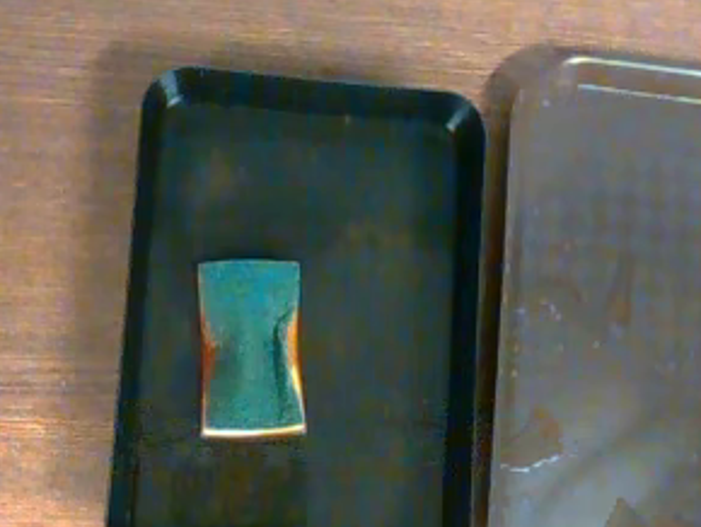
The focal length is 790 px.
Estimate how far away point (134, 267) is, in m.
0.44
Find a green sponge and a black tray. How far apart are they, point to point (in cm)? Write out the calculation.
Green sponge: pixel (250, 288), depth ≈ 42.4 cm
Black tray: pixel (320, 172), depth ≈ 46.2 cm
Difference across the image ≈ 8.1 cm
Depth difference = 46.2 − 42.4 = 3.8 cm
Distance = √(difference across the image² + depth difference²) = √(8.1² + 3.8²) = 8.9 cm
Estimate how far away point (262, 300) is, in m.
0.42
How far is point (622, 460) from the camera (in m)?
0.46
